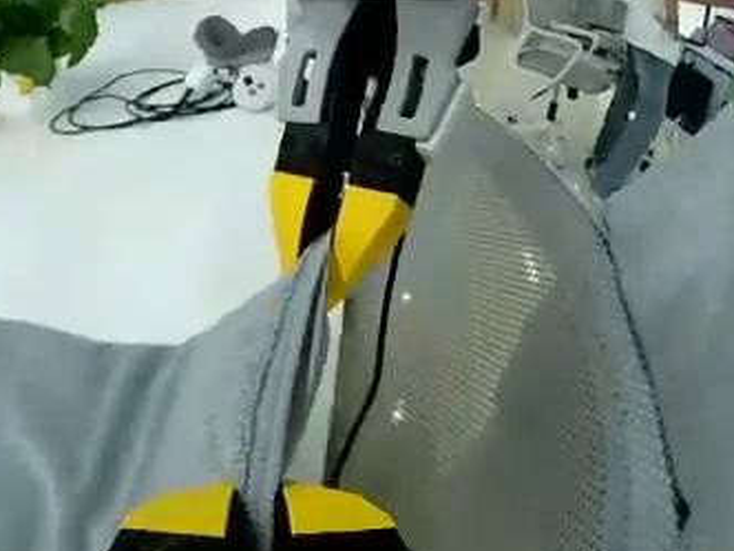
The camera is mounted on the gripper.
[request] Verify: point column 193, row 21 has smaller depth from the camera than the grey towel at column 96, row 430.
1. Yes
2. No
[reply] 2
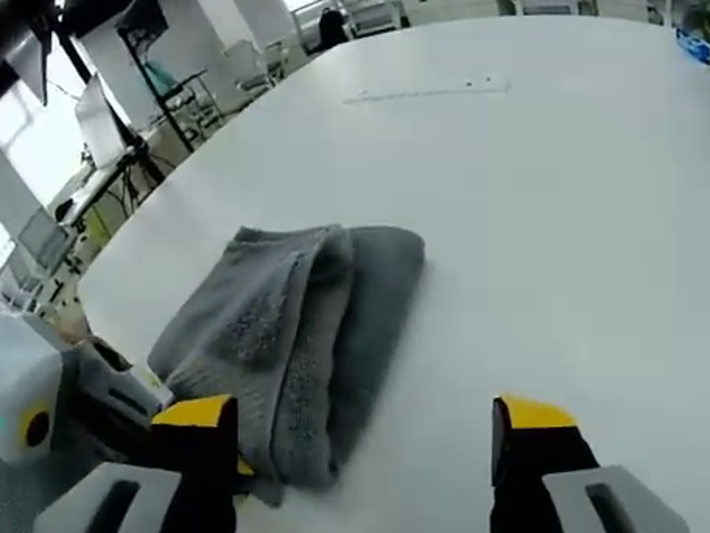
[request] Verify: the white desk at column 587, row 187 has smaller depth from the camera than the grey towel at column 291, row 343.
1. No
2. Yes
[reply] 1
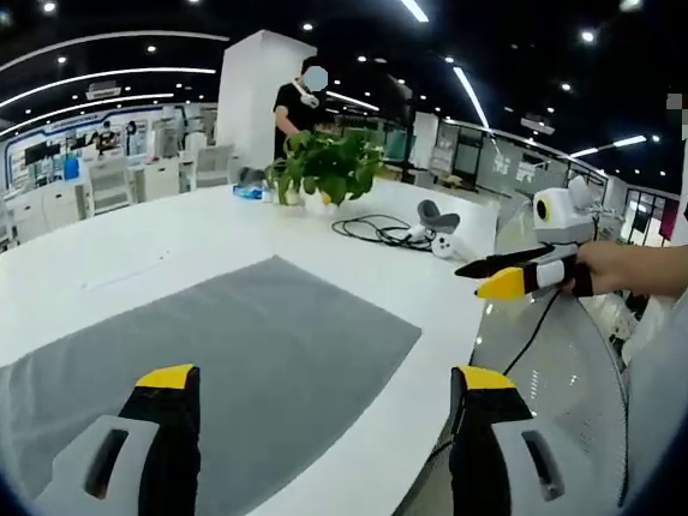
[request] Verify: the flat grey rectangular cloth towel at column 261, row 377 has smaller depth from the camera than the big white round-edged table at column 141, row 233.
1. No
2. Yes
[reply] 2
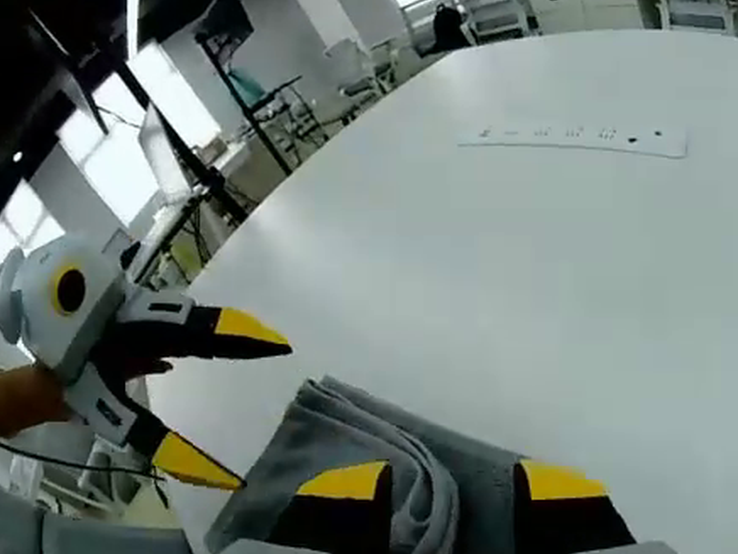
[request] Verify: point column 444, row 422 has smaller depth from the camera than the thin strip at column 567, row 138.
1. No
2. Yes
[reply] 2
